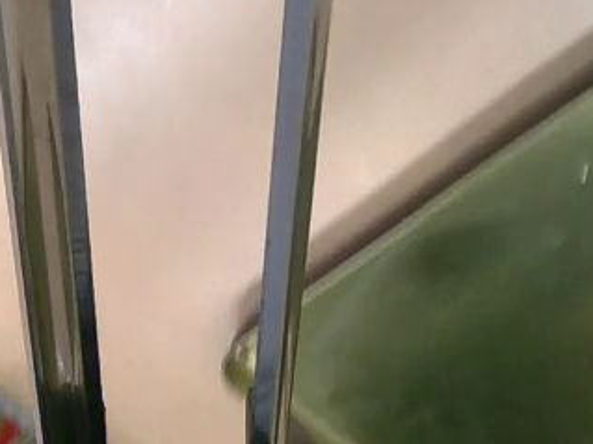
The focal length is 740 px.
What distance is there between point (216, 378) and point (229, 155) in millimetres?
98

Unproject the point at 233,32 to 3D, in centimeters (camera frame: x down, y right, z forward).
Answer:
(-5.3, -1.9, 21.5)

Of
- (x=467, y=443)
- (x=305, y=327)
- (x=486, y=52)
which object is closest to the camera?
(x=486, y=52)

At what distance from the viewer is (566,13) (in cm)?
20.5

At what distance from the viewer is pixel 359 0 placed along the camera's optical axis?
0.21 m

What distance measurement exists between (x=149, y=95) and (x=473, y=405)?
162 mm

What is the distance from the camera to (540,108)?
218mm

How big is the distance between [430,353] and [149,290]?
0.342 feet

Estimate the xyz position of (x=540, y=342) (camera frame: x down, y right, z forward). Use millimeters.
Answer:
(42, 82, 259)

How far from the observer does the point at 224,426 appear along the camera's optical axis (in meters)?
0.30

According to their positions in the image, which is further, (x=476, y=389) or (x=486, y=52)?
(x=476, y=389)

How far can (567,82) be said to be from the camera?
0.21 metres

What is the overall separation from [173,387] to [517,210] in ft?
0.49

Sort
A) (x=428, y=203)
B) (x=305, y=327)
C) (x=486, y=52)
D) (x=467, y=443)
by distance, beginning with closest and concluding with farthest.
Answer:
1. (x=486, y=52)
2. (x=428, y=203)
3. (x=305, y=327)
4. (x=467, y=443)

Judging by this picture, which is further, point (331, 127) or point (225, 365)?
point (225, 365)

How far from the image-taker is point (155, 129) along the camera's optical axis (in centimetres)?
23.3

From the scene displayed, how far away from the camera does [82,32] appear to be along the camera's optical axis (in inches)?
8.63

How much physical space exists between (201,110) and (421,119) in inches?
2.55

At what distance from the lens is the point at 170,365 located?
0.29 m

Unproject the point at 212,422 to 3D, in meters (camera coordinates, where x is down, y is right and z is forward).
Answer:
(0.085, -0.035, 0.302)

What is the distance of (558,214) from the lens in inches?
9.16

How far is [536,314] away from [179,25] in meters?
0.15

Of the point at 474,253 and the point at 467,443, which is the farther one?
the point at 467,443
